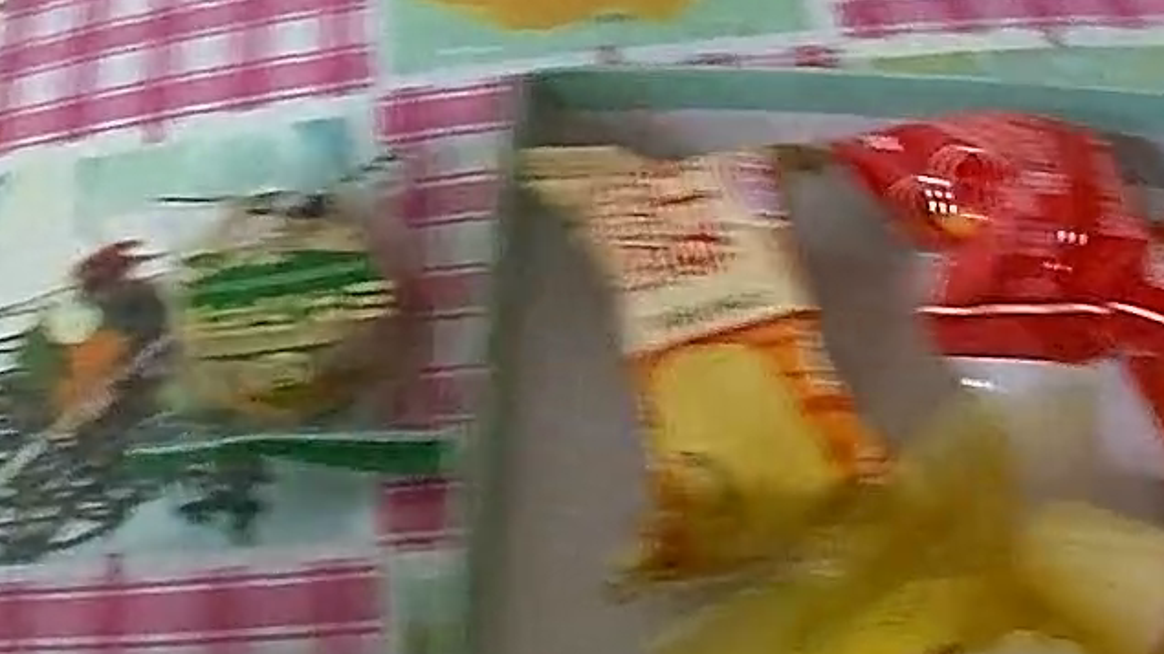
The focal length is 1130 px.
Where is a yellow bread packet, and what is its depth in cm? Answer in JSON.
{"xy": [761, 442], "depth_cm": 19.2}
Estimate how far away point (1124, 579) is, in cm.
17.6
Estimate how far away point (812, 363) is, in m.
0.20
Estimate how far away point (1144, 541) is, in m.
0.18
